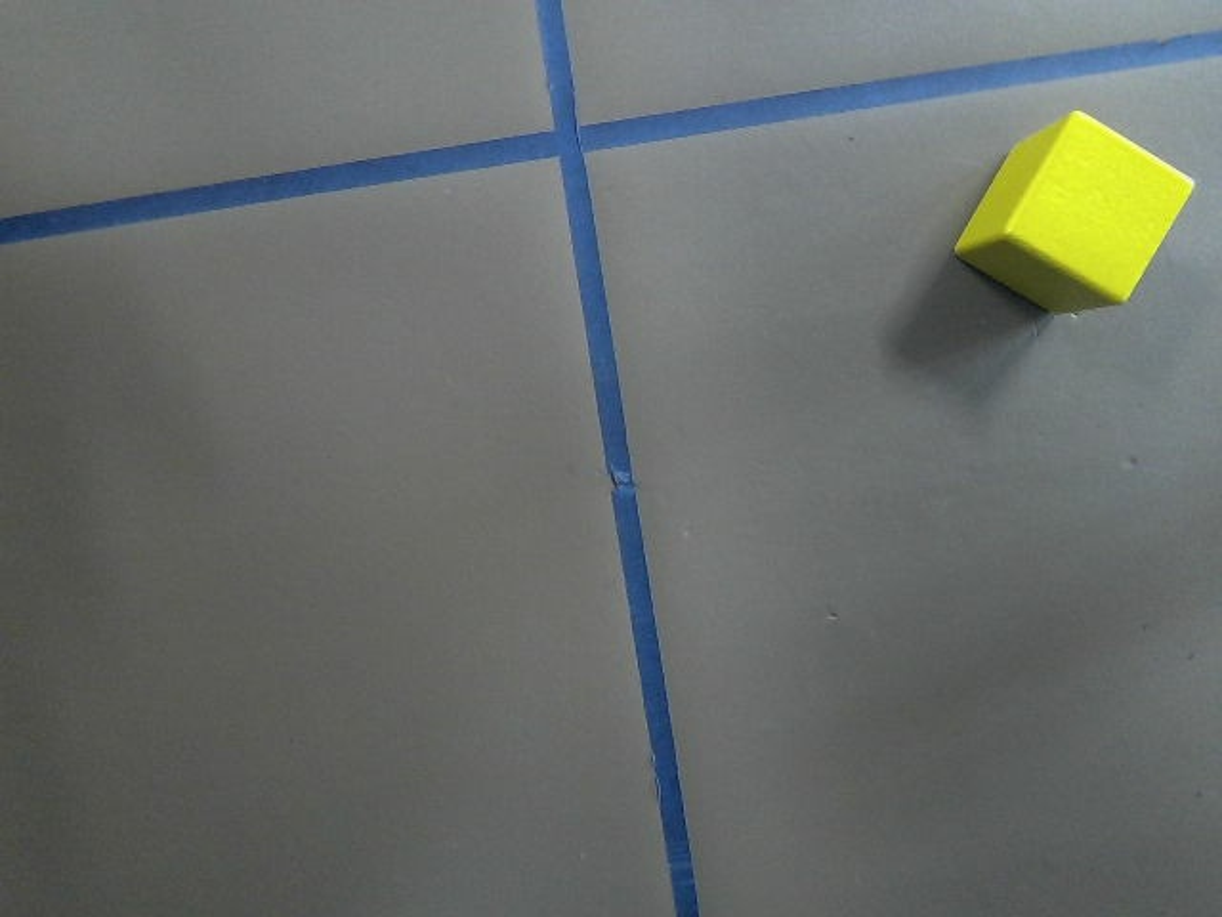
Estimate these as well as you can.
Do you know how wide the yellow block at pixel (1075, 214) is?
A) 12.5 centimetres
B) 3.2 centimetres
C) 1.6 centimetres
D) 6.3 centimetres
D
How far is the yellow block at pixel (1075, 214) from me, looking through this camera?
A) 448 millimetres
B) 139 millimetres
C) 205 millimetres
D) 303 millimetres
D
